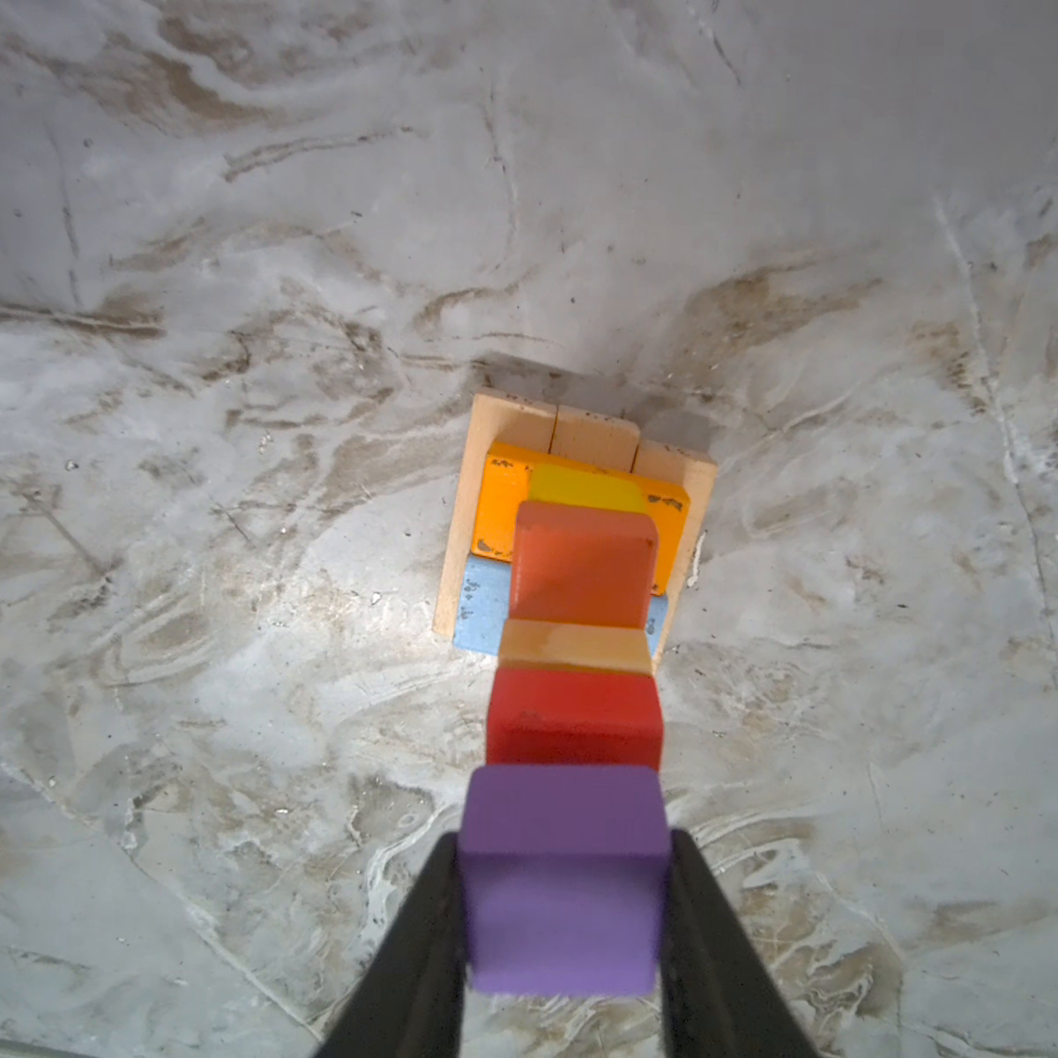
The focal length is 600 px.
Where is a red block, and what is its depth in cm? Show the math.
Pixel: (562, 718)
Opposite edges: (487, 715), (662, 720)
Apparent size = √((662 − 487)² + (720 − 715)²) = 175 px
True size ≈ 3.0 cm
Depth = focal length × true size / apparent size = 600 × 3.0 / 175 = 10.3 cm
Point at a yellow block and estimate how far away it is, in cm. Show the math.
Pixel: (539, 644)
Opposite edges: (501, 641), (648, 651)
Apparent size = √((648 − 501)² + (651 − 641)²) = 147 px
True size ≈ 2.9 cm
Depth = focal length × true size / apparent size = 600 × 2.9 / 147 = 11.8 cm
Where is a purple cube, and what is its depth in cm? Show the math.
Pixel: (562, 828)
Opposite edges: (461, 879), (665, 881)
Apparent size = √((665 − 461)² + (881 − 879)²) = 204 px
True size ≈ 2.8 cm
Depth = focal length × true size / apparent size = 600 × 2.8 / 204 = 8.2 cm
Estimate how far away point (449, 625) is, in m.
0.193
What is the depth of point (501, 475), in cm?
16.2
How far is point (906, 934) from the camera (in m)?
0.256
